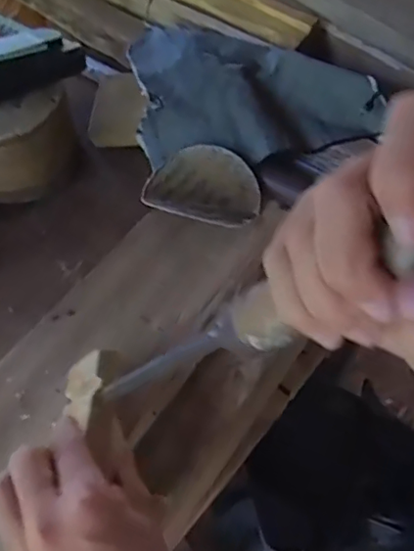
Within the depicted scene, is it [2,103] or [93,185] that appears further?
[93,185]

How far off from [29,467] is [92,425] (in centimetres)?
4.0

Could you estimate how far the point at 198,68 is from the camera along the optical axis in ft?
1.591

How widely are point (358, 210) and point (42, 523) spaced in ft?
0.676

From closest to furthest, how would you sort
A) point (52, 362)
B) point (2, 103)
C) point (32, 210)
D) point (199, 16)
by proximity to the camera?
point (52, 362) → point (2, 103) → point (32, 210) → point (199, 16)

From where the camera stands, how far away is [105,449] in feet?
1.037

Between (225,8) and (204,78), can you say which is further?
(225,8)

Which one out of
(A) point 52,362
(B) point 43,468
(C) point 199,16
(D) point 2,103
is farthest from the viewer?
(C) point 199,16

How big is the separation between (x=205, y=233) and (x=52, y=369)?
0.138 meters

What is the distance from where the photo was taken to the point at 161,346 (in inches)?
15.40

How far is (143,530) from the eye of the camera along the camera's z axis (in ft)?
0.935

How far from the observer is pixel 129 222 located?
1.477 feet

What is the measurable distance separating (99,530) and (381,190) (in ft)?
0.667

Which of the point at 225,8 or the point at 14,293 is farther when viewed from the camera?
the point at 225,8

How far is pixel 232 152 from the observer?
17.50 inches

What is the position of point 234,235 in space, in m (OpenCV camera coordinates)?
(0.020, -0.030, 0.416)

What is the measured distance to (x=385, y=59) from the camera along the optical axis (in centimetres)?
51.1

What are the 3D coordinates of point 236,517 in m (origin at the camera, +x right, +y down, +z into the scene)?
(0.049, 0.390, 0.962)

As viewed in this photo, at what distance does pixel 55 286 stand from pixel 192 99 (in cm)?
19.3

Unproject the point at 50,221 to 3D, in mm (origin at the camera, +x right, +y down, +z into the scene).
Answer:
(-126, -44, 458)

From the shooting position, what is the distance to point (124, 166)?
49.4cm

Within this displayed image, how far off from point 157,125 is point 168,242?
0.394 feet

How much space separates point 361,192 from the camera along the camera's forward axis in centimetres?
15.9
